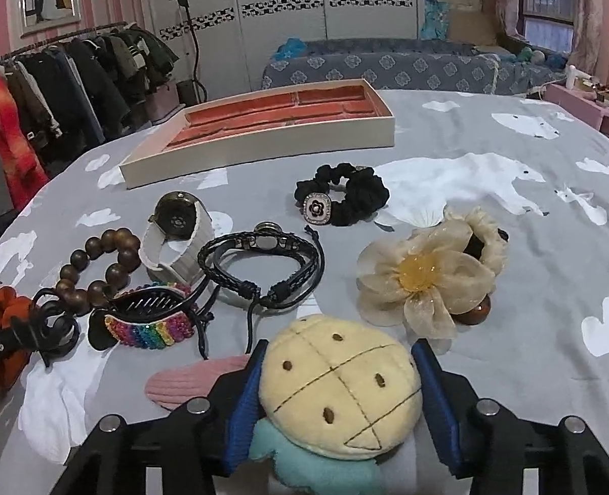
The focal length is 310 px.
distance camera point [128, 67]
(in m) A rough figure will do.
Approx. 1.71 m.
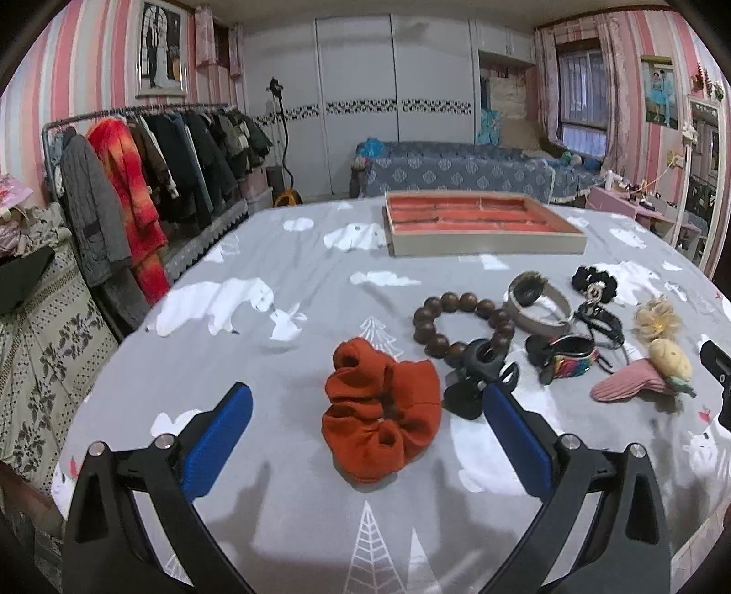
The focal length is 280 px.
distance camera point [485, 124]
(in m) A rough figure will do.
Approx. 2.99 m.
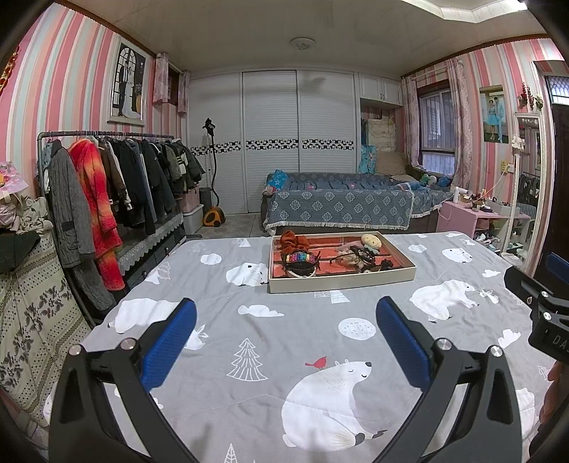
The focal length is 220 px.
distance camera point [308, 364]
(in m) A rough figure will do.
Approx. 0.27 m.
